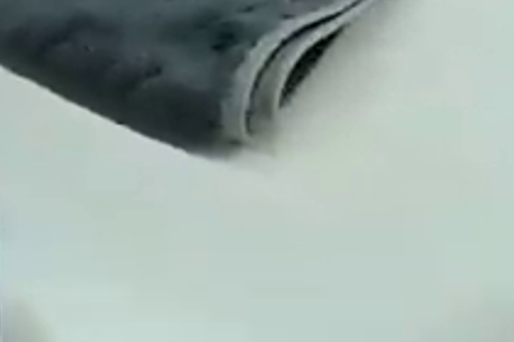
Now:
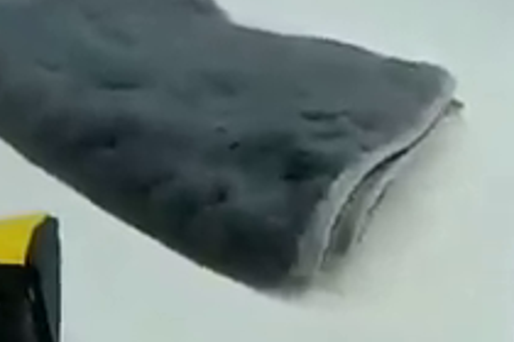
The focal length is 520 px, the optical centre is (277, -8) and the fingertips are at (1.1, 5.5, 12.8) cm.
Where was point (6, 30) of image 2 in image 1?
out of view
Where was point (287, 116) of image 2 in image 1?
out of view
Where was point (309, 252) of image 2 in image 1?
[232, 114]
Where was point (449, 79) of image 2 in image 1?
out of view
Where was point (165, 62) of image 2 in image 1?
out of view
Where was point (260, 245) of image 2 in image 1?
[190, 111]
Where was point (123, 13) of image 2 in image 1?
out of view
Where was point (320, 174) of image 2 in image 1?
[241, 42]
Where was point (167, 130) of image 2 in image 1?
[113, 19]
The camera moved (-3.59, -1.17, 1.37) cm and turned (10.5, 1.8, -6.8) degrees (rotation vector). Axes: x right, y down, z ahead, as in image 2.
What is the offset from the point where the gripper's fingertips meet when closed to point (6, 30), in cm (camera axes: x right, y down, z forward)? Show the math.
In image 1: out of view, so can't triangulate
Estimated depth ≈ 25.1 cm
Right of the camera ≈ -14.6 cm
Down from the camera ≈ 2.0 cm
Offset = (right, down, depth) - fingertips = (-14.6, 2.0, 25.1) - (1.1, 5.5, 12.8) = (-15.7, -3.5, 12.3) cm
Between the fingers? no
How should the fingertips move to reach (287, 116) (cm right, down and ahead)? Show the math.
In image 1: out of view, so can't triangulate
Estimated depth ≈ 20.8 cm
Right of the camera = (x - centre x) * depth / focal length = (287 - 277) * 20.8 / 520 = 0.4 cm
Down from the camera = (y - centre y) * depth / focal length = (116 - (-8)) * 20.8 / 520 = 5.0 cm
Offset = (right, down, depth) - fingertips = (0.4, 5.0, 20.8) - (1.1, 5.5, 12.8) = (-0.7, -0.5, 8.0) cm
Between the fingers? no
